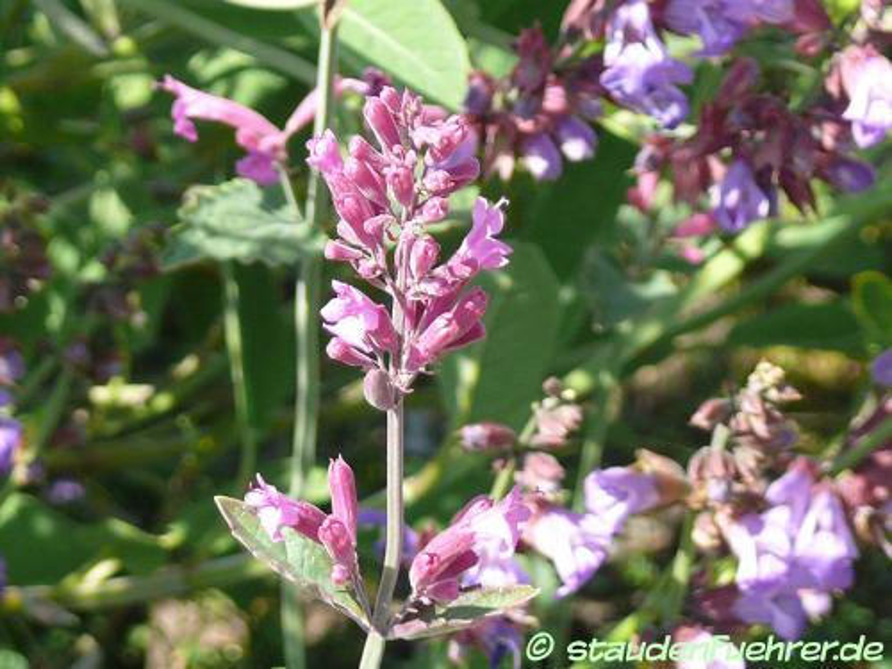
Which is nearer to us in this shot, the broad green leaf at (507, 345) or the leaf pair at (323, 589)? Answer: The leaf pair
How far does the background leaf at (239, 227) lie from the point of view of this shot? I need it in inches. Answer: Around 20 inches
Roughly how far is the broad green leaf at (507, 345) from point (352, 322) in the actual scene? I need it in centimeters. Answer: Around 18 centimeters
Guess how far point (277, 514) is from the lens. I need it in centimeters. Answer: Around 41 centimeters
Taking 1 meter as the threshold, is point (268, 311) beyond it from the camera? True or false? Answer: False
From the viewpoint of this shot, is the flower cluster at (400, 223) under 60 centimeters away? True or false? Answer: True
